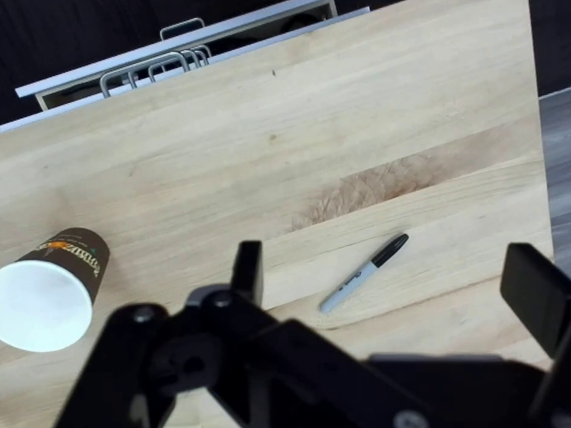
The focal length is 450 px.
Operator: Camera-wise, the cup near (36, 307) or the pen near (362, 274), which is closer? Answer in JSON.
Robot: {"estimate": "cup"}
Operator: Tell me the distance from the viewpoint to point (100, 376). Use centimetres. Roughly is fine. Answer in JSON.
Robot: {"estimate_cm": 9}
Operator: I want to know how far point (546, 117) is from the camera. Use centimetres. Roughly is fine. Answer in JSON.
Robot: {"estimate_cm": 141}
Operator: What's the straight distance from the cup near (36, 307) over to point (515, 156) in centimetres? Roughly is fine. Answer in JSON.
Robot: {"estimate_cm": 51}
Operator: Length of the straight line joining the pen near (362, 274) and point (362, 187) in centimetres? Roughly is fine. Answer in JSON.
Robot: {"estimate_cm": 10}
